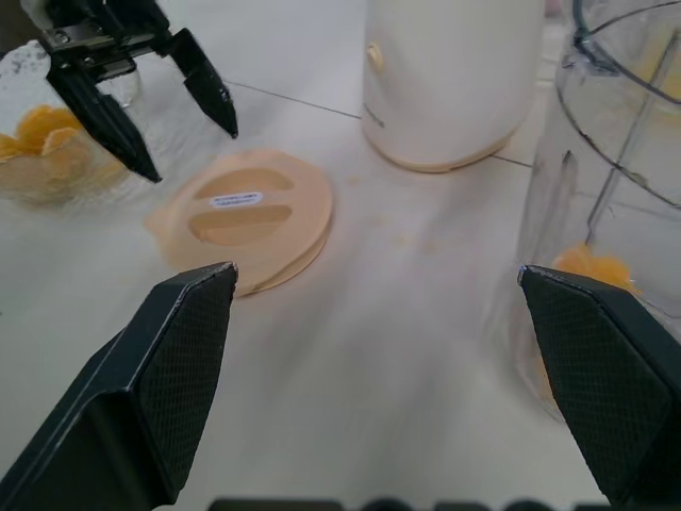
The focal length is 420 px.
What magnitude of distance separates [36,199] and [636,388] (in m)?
0.41

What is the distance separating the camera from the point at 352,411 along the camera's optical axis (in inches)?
8.40

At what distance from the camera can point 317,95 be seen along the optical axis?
423mm

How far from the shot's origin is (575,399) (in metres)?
0.08

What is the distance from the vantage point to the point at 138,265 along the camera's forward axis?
0.961ft

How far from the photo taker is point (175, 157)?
0.37 m

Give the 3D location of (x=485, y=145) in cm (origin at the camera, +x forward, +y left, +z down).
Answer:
(31.1, -11.2, -8.3)

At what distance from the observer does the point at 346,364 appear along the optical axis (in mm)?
230

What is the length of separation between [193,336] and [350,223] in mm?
232

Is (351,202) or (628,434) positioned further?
(351,202)

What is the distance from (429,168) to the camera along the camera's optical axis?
0.33 meters

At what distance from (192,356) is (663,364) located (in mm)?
75

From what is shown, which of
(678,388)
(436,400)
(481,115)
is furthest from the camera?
(481,115)

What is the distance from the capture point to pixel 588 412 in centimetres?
7.5

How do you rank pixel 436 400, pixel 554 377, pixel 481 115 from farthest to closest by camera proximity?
pixel 481 115
pixel 436 400
pixel 554 377

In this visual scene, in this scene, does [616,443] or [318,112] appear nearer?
[616,443]

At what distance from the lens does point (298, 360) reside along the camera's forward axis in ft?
0.77

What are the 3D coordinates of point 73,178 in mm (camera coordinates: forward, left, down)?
(351, 222, -66)

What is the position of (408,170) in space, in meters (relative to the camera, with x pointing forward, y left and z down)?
(0.334, -0.058, -0.068)

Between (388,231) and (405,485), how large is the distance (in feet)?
0.53

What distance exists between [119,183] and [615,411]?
376 millimetres

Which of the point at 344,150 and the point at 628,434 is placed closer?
the point at 628,434
